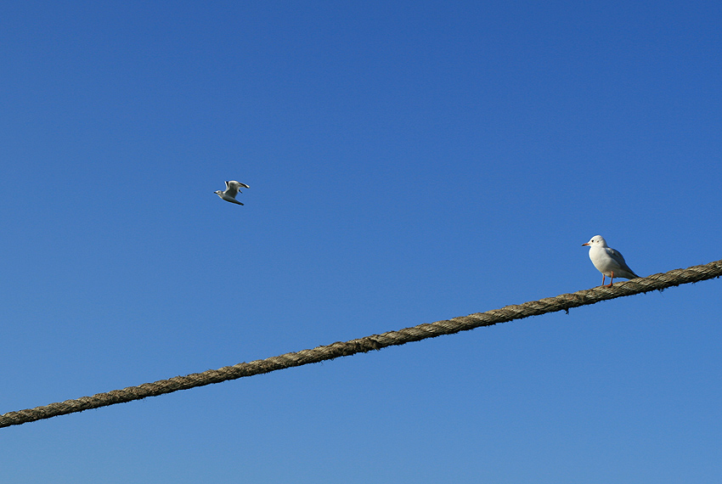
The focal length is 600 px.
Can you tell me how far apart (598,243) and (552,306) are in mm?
4061

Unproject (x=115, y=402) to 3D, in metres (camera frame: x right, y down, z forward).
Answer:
(-1.96, 1.29, 4.82)

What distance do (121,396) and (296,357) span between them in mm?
1630

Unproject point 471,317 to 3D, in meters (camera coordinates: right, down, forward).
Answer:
(0.70, 0.47, 3.79)

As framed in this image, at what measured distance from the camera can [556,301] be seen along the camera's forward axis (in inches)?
148

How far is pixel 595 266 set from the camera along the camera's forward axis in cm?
717

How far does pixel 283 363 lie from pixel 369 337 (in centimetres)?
66

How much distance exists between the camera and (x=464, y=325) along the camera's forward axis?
3777mm

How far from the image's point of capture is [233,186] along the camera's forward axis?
10102mm

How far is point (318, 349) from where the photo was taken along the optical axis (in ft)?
13.5

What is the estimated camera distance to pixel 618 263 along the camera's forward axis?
7016 millimetres

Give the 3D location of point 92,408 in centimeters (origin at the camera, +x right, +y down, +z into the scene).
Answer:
(-220, 136, 491)

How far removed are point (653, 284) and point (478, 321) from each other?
42.6 inches

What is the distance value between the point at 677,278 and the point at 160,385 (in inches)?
145

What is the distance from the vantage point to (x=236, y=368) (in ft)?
14.4

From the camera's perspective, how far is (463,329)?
12.4ft

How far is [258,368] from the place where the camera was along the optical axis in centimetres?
429
